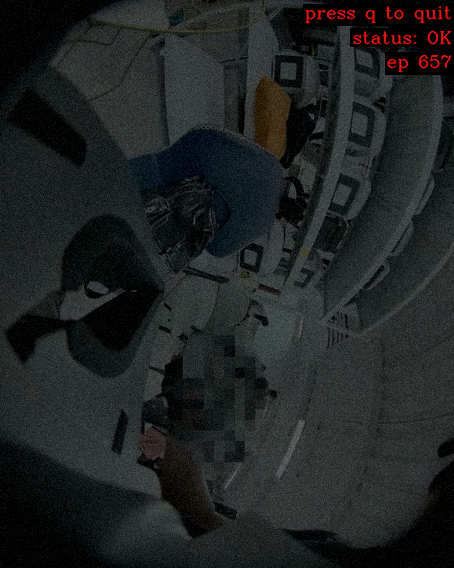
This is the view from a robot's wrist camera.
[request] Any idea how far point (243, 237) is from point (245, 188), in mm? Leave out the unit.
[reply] 193
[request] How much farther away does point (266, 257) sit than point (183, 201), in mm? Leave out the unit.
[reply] 458
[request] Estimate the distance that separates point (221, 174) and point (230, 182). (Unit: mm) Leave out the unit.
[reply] 37
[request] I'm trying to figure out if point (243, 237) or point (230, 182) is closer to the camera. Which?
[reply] point (230, 182)
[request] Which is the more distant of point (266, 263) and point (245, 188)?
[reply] point (266, 263)
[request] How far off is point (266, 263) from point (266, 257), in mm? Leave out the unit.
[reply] 43
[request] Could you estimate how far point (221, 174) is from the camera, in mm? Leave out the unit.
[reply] 336
